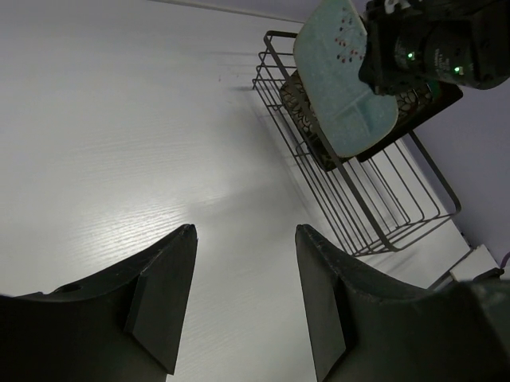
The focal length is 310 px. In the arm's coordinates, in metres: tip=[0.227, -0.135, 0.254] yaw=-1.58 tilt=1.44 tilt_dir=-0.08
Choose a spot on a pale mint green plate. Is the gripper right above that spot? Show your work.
Pale mint green plate: pixel (355, 117)
Where the gripper would land: (149, 313)
Offset right in the image ~ 0.216 m
Offset up in the image ~ 0.259 m
Image right, in the arm's axes = (cos(yaw), sin(yaw)) = (cos(-1.58), sin(-1.58)) = (-0.009, -1.000)
Image up, in the arm's axes = (-sin(yaw), cos(yaw)) = (1.000, -0.009)
Move = offset right * image right + offset up * image up = 0.216 * (-0.009, -1.000) + 0.259 * (1.000, -0.009) = (0.257, -0.218) m
Target = tip + move = (0.227, -0.135) + (0.257, -0.218) = (0.484, -0.353) m
Distance to move = sqrt(0.257**2 + (-0.218)**2) = 0.337 m
Lined up (within 0.02 m)? 0.337 >= 0.02, so no
